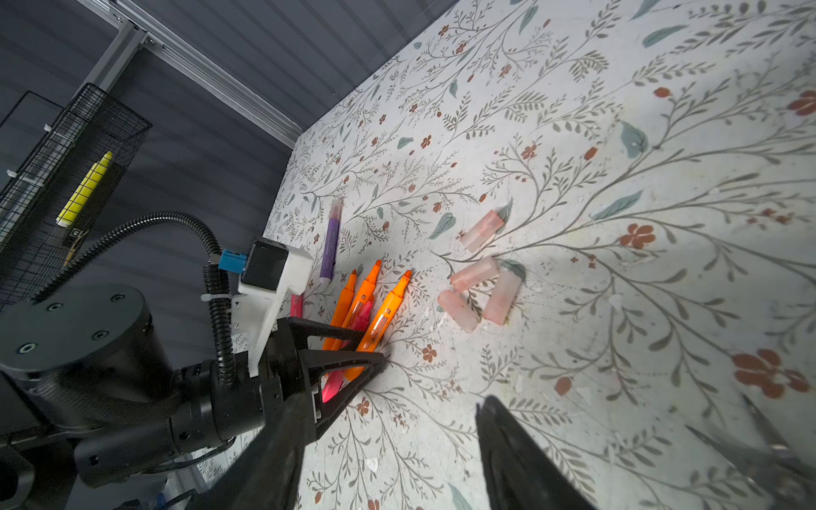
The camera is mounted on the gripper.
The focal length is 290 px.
- Give the horizontal offset in the image from the fingertips to the purple pen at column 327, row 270. Give it in centimetres.
- left by 9.7 centimeters
- Along the direction of approach, how far does the purple pen lie ahead of the tips, in centimetres?
- 27.9 centimeters
